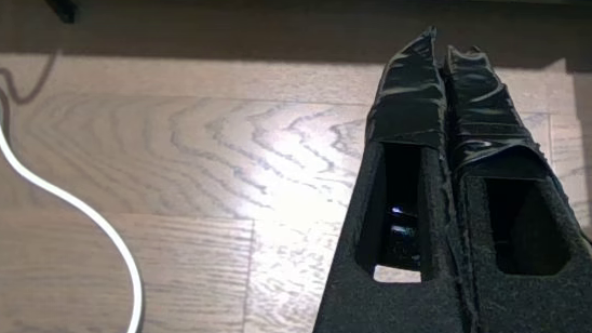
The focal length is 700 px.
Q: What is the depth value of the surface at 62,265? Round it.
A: 0.77 m
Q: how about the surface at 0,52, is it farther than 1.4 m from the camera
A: No
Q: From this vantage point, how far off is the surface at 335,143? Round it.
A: 0.77 m
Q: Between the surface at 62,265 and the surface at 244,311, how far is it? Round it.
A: 0.20 m
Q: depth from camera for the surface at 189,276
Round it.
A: 0.75 m
